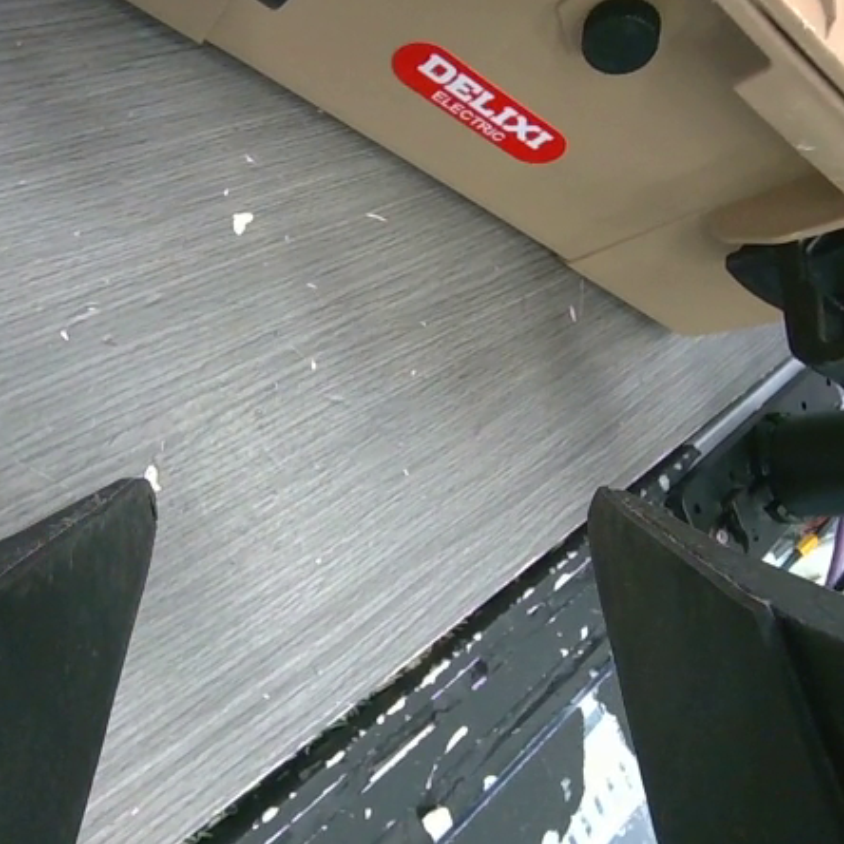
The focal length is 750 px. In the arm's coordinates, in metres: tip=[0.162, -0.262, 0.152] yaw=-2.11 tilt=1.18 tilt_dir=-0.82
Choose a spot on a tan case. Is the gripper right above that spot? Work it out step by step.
Tan case: pixel (808, 97)
Spot straight below the gripper: (157, 530)
Gap right in the picture ≈ 0.119 m
Gap up in the picture ≈ 0.115 m
Picture right, in the arm's axes = (cos(yaw), sin(yaw)) = (cos(-2.11), sin(-2.11)) = (-0.513, -0.858)
Picture up, in the arm's axes = (-sin(yaw), cos(yaw)) = (0.858, -0.513)
Move = gap right × picture right + gap up × picture up = 0.119 × (-0.513, -0.858) + 0.115 × (0.858, -0.513) = (0.038, -0.161) m
New position = tip + move = (0.162, -0.262) + (0.038, -0.161) = (0.200, -0.423) m
Length of the move = √(0.038² + (-0.161)²) = 0.165 m
Lined up (within 0.02 m)? 0.165 ≥ 0.02, so no
